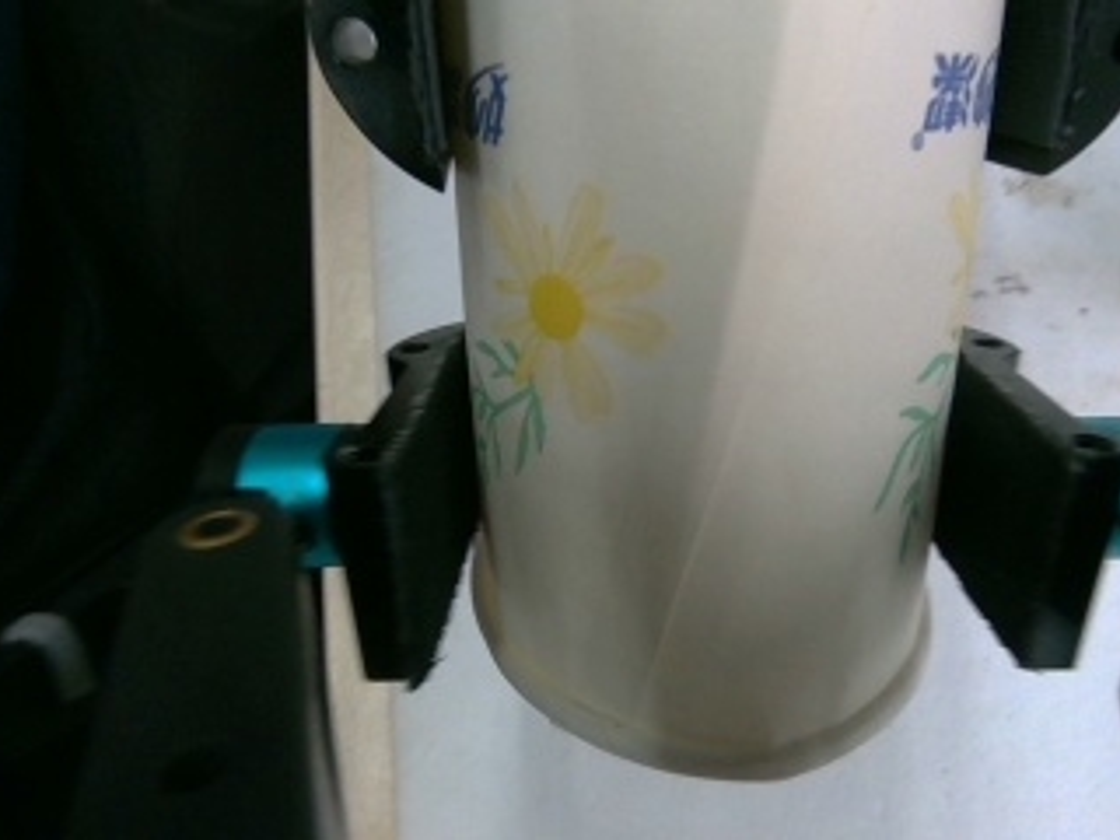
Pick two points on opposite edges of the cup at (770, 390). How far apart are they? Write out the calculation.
Actual span ~ 4.4 cm
Endpoints: (474, 390), (950, 390)
Apparent span = 950 - 474 = 476 px
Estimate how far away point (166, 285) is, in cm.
27.4
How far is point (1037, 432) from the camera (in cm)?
6.9
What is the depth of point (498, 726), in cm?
16.8
